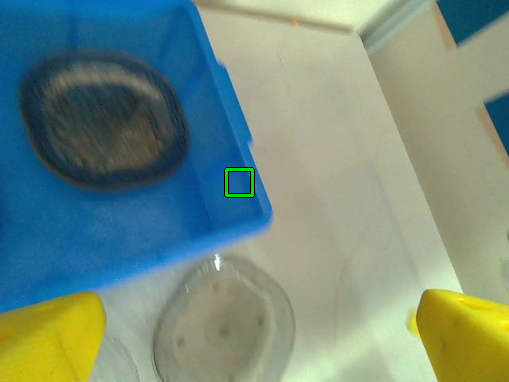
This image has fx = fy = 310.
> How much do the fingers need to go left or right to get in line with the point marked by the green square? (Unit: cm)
left: 1.8 centimetres
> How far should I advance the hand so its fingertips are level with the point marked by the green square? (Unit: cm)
approx. 19.7 centimetres
